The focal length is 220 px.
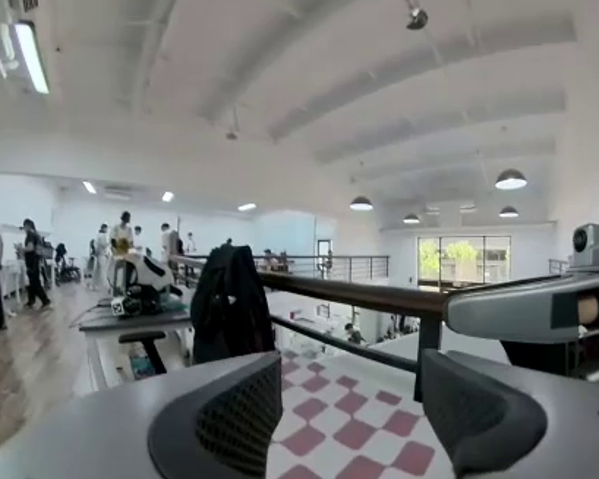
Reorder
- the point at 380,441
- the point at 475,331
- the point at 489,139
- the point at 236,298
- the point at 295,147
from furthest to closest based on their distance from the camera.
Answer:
the point at 295,147
the point at 489,139
the point at 236,298
the point at 380,441
the point at 475,331

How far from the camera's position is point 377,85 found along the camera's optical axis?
2.909 metres

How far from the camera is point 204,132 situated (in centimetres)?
426.4

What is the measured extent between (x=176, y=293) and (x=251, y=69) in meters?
3.168

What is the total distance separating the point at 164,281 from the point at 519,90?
4.910 metres

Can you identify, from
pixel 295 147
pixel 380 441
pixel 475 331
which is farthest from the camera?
pixel 295 147

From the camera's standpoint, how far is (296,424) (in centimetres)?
42.0

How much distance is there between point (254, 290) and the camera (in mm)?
877

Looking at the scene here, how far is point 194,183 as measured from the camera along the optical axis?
4278 mm

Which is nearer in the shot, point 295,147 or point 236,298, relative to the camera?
point 236,298

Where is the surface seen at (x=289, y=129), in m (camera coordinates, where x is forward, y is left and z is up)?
(4.504, 0.279, 2.310)

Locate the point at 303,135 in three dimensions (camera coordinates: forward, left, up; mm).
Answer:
(4865, -36, 2368)

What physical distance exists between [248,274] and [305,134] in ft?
15.250

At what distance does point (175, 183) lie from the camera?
13.346ft

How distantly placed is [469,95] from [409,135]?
1469mm

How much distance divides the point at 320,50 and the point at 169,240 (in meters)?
4.115

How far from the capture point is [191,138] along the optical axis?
4132mm

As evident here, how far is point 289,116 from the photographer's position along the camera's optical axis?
426.2cm

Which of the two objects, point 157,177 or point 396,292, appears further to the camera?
point 157,177

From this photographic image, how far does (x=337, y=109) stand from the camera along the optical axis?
11.710 ft

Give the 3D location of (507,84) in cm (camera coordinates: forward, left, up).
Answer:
(197.6, -288.3, 241.6)

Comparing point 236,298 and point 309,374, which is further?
point 236,298

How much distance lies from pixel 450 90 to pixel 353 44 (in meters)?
1.657
